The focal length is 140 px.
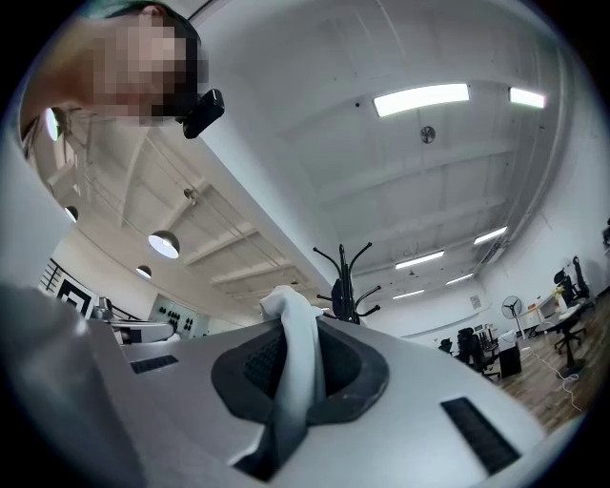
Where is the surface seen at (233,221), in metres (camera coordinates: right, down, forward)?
(-1.766, -0.593, 3.271)

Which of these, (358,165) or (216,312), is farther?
(216,312)

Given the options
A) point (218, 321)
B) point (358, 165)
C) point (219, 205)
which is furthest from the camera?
point (218, 321)

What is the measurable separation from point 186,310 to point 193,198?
20.853ft

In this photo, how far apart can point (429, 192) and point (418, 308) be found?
454.9 centimetres

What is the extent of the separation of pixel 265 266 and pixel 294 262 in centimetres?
306.8

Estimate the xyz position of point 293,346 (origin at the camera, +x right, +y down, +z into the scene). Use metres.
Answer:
(-0.008, 0.064, 0.081)

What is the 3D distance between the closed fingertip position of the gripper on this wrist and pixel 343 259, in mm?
668

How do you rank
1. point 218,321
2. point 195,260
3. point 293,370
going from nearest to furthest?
point 293,370, point 195,260, point 218,321

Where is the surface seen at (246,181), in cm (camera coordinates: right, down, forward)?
(-44.4, -48.3, 98.5)

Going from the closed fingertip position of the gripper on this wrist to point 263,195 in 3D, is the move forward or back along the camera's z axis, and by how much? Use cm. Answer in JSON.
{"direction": "forward", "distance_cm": 105.0}

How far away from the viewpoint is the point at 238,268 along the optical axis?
4.857m

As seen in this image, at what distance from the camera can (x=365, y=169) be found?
2252 mm

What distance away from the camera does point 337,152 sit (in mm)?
2079

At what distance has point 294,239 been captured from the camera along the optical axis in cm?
146.2

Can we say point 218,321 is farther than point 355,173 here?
Yes

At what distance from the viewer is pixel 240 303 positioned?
259.44 inches

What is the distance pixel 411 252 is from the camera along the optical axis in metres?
3.683

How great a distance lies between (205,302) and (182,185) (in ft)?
17.084

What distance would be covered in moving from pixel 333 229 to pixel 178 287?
6010 mm

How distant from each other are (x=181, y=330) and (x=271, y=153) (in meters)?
7.868

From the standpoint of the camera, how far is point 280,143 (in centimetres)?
188.6

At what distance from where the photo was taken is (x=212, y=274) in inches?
212.61

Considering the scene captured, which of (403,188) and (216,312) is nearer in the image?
(403,188)

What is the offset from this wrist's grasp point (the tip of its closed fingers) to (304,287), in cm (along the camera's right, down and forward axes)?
(-3.3, 142.2, 490.9)

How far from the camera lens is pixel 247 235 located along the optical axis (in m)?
3.488

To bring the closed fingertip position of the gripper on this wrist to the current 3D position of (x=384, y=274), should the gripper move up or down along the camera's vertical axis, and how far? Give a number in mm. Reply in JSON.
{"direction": "down", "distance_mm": 861}
